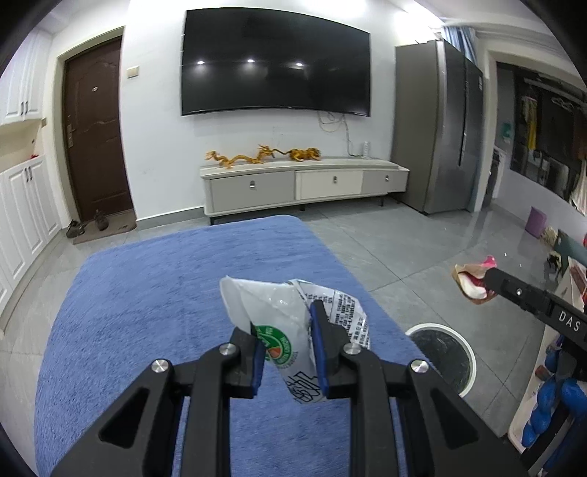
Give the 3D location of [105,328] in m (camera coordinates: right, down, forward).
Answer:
(-0.303, 0.133, 0.257)

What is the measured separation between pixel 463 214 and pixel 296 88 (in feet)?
7.33

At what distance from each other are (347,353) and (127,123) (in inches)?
73.24

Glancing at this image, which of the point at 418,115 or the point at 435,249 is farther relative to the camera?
the point at 418,115

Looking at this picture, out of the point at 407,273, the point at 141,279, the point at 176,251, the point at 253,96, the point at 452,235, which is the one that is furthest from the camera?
the point at 452,235

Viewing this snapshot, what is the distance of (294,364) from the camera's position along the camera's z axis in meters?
0.10

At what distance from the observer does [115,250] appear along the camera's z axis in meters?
0.45

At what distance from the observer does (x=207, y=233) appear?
514 mm

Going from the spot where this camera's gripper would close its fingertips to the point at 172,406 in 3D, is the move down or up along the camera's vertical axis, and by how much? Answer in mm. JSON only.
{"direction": "down", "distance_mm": 18}

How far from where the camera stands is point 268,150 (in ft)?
5.11

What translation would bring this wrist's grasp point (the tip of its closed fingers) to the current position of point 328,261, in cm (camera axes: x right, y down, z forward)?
(7.3, -0.8, 29.6)

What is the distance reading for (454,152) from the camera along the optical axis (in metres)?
1.60

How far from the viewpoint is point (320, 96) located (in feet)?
4.93

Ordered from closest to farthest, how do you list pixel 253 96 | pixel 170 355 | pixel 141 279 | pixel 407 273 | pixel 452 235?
pixel 170 355, pixel 141 279, pixel 407 273, pixel 253 96, pixel 452 235

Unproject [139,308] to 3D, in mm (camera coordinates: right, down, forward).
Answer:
(-252, 102, 305)

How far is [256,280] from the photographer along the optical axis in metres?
0.38

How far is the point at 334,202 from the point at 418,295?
1.22m

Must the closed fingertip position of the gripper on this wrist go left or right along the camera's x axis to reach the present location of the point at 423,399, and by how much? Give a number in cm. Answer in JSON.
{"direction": "right", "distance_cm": 4.0}

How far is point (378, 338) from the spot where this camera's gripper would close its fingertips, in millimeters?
205

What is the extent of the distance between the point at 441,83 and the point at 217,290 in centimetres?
222.4

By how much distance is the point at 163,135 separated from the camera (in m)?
1.30

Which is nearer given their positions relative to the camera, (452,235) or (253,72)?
(253,72)

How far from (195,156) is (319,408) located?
5.585 feet

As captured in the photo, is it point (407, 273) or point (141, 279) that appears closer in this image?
point (141, 279)

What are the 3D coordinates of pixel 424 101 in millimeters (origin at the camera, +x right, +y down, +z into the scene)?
(1226, -1333, 1466)

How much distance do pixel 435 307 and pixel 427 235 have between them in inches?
32.61

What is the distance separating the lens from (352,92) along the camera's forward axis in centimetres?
155.9
